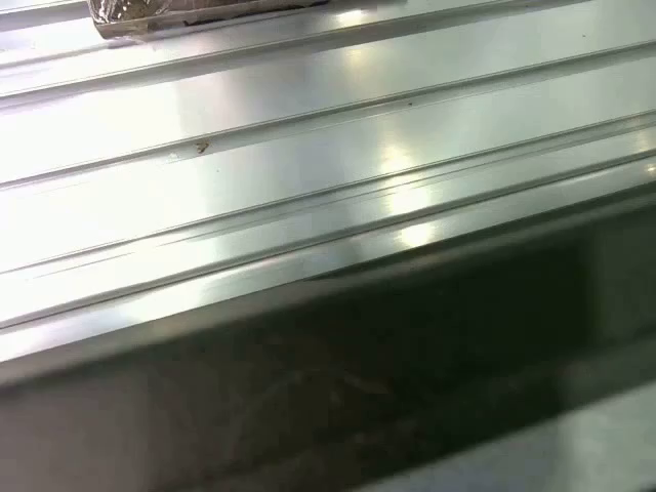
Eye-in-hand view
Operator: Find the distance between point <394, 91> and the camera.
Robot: around 215 mm
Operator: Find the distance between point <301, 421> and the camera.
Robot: around 182 mm
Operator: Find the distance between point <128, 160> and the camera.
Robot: around 198 mm
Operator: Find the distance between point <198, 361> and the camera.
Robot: around 179 mm
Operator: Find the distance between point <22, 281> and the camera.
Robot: around 187 mm
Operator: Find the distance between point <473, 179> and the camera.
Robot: around 219 mm
